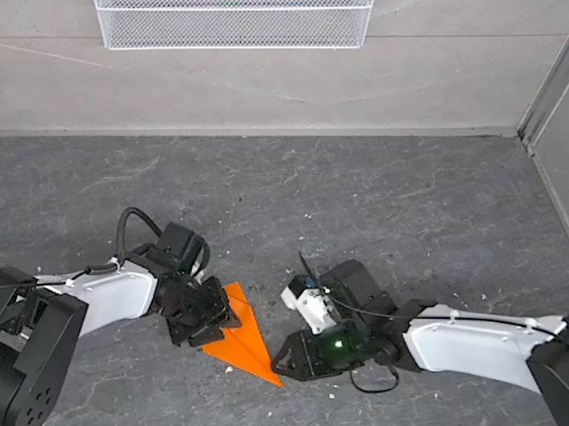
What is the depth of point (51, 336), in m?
0.501
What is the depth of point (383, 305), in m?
0.745
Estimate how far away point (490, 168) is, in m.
1.189
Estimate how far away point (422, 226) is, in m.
1.092
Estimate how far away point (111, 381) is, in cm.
89.3
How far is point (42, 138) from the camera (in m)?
1.228
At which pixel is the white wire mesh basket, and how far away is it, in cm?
(166, 4), 95.9 cm
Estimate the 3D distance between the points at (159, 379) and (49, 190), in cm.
44.8
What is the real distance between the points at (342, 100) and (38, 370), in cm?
89.4
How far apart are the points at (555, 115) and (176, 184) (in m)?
0.798
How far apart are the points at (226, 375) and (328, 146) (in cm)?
53.4
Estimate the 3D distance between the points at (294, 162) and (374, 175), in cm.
16.1
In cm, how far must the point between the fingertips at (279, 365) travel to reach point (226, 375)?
8.5
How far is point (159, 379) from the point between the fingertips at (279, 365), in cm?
18.6
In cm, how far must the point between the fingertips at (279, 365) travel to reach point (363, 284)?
22.9
